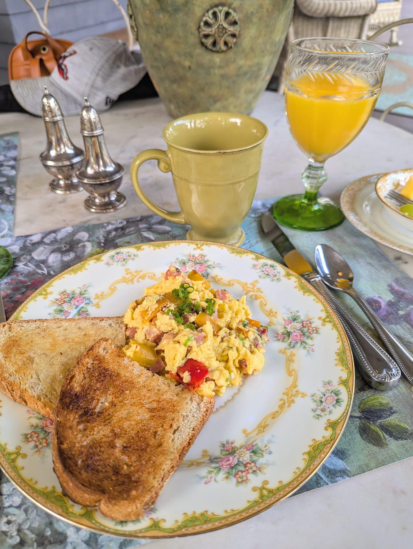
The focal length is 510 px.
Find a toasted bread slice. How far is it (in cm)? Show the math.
Location: (121, 432)
Opposite edges: (106, 514), (132, 361)
Size in pixels = sqrt((132 - 106)**2 + (514 - 361)**2) = 155 px
True size ~ 9.3 cm
Depth = focal length * true size / size in pixels = 510 * 9.3 / 155 = 30.6 cm
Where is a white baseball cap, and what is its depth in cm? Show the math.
Location: (84, 77)
Opposite edges: (16, 99), (141, 58)
Size in pixels = sqrt((141 - 16)**2 + (99 - 58)**2) = 132 px
True size ~ 18.4 cm
Depth = focal length * true size / size in pixels = 510 * 18.4 / 132 = 71.1 cm
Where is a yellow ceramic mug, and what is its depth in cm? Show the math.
Location: (209, 172)
Opposite edges: (201, 238), (216, 112)
Size in pixels = sqrt((216 - 201)**2 + (238 - 112)**2) = 127 px
True size ~ 10.9 cm
Depth = focal length * true size / size in pixels = 510 * 10.9 / 127 = 43.8 cm
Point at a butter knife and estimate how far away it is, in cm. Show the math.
Location: (356, 335)
Opposite edges: (262, 216), (393, 386)
Size in pixels = sqrt((393 - 262)**2 + (386 - 216)**2) = 215 px
True size ~ 15.2 cm
Depth = focal length * true size / size in pixels = 510 * 15.2 / 215 = 36.1 cm
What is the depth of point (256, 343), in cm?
35.1
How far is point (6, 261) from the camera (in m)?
0.456
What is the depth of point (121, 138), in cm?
68.5
